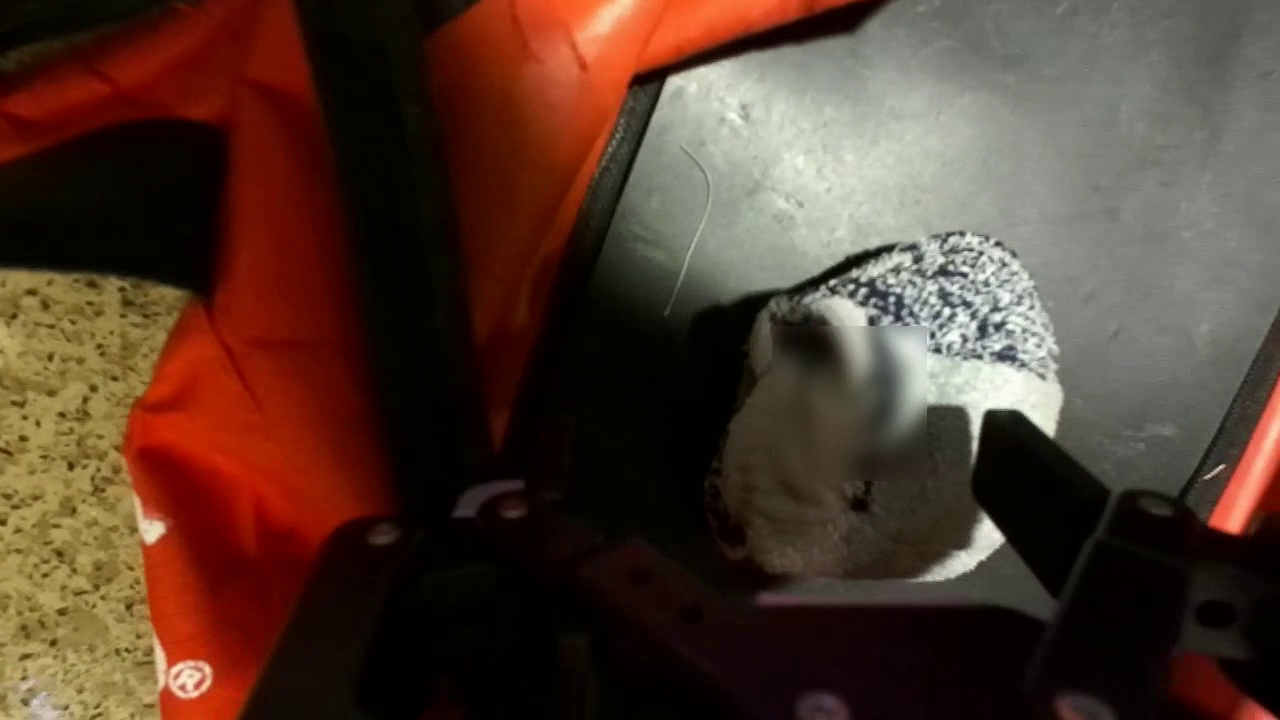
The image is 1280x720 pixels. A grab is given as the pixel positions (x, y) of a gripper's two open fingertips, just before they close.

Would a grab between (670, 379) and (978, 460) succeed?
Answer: Yes

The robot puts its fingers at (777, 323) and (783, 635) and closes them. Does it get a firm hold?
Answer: No

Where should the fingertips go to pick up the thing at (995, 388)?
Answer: [[717, 363], [1035, 411]]

